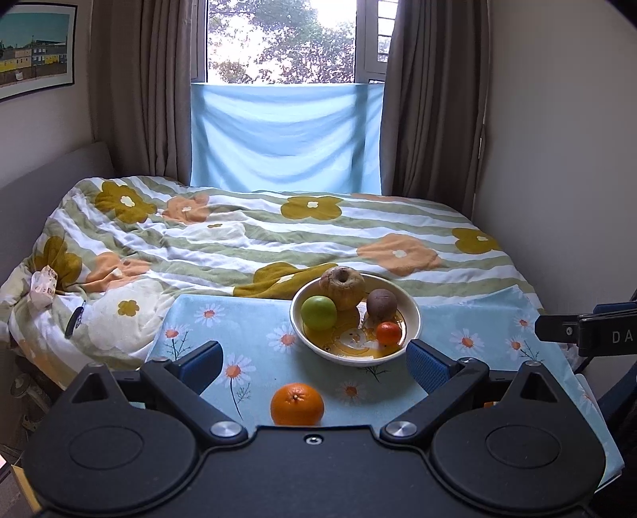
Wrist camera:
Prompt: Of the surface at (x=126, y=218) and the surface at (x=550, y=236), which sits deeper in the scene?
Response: surface at (x=126, y=218)

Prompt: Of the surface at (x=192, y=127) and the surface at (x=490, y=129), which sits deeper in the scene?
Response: surface at (x=192, y=127)

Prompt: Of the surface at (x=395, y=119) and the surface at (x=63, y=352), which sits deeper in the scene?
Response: surface at (x=395, y=119)

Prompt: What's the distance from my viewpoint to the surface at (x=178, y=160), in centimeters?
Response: 151.5

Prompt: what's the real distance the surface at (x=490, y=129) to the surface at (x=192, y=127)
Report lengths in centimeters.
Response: 165.0

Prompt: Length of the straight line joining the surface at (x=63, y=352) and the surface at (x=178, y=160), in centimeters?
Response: 128.3

